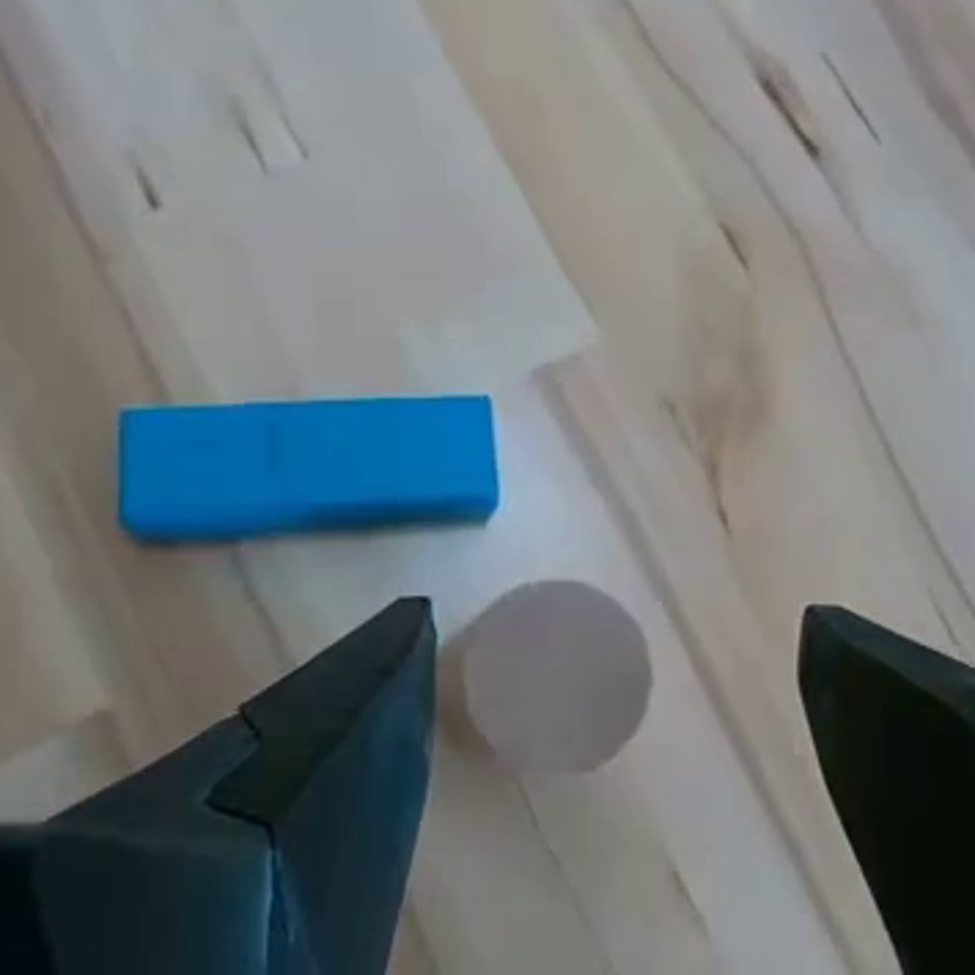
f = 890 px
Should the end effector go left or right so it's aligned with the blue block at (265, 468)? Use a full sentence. Horizontally, the blue block at (265, 468) is offset from the gripper to the left.
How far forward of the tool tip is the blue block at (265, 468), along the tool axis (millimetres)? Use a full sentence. To be level with the blue block at (265, 468), the gripper must still advance 77 millimetres.
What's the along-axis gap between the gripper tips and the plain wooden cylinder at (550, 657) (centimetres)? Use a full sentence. Only counting the approach direction, the plain wooden cylinder at (550, 657) is forward of the fingertip plane by 2.6 centimetres.
